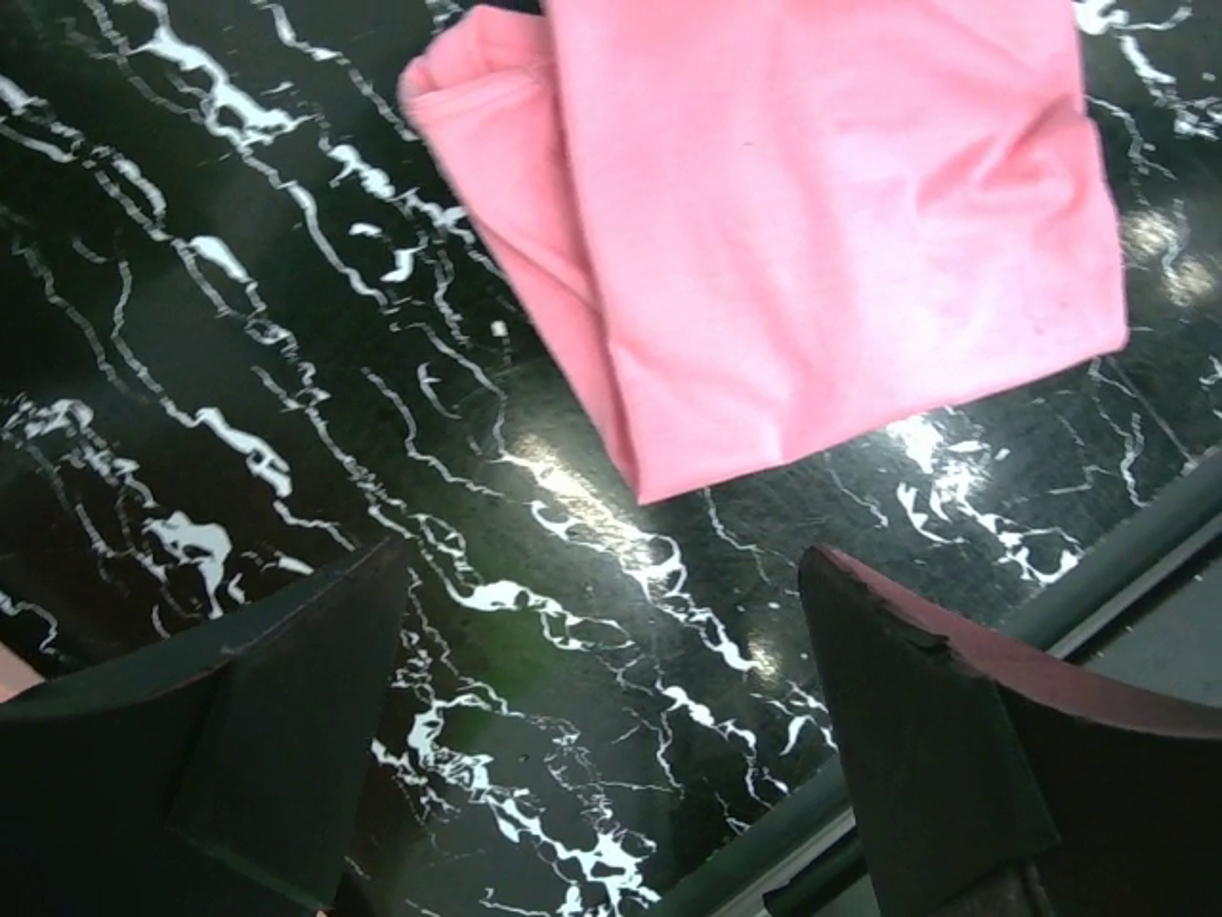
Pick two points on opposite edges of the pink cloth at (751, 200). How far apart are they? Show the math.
True size: about 22.8 cm
Edge pixels: (507, 270), (1084, 107)
Size in pixels = sqrt((1084 - 507)^2 + (270 - 107)^2) = 600 px
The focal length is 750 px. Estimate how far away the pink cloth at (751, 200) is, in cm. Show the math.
Distance = focal length * true size / size in pixels = 750 * 22.8 / 600 = 28.5 cm
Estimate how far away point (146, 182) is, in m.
0.306
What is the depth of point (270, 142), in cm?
30.1
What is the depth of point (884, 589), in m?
0.115
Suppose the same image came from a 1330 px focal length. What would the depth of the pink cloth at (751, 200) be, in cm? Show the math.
Distance = focal length * true size / size in pixels = 1330 * 22.8 / 600 = 50.5 cm
